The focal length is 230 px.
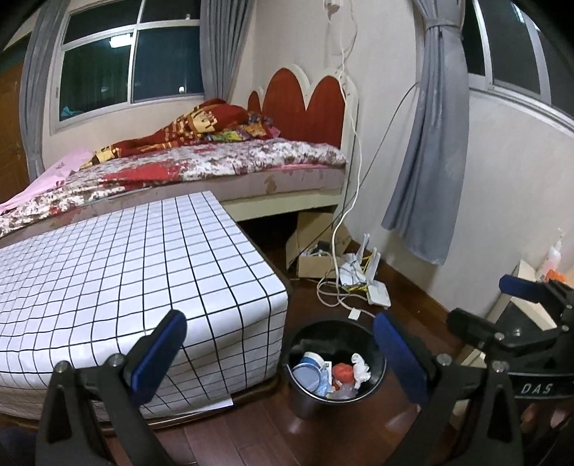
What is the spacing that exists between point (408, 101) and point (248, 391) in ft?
3.860

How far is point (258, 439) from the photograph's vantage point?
1.312 ft

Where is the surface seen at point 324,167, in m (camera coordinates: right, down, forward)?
(0.177, -0.313, 1.032)

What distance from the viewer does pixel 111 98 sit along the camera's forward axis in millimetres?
1338

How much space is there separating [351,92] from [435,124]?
0.536 meters

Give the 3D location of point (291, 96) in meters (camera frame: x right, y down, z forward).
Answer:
(0.036, -0.938, 1.346)

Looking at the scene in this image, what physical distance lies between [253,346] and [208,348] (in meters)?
0.090

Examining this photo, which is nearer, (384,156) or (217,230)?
(217,230)

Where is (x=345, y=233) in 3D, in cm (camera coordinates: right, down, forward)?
(27.3, 0.1, 103.4)

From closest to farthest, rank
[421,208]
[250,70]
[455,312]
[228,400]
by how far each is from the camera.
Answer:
[455,312] < [228,400] < [421,208] < [250,70]

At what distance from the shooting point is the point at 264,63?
1.651 metres

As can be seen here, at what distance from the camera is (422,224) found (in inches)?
26.10

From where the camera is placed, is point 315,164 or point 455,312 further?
point 315,164

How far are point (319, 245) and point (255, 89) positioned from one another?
1607mm

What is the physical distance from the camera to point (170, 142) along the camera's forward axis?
4.345 ft

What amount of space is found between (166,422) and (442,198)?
3.282 ft

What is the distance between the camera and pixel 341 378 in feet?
1.525

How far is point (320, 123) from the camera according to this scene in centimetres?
117.8

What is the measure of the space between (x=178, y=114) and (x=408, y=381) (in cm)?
233.6

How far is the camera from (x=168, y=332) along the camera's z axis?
0.085m

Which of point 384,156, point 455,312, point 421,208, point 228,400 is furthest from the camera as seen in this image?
point 384,156

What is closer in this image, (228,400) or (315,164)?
(228,400)

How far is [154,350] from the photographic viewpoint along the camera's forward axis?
2.85 inches
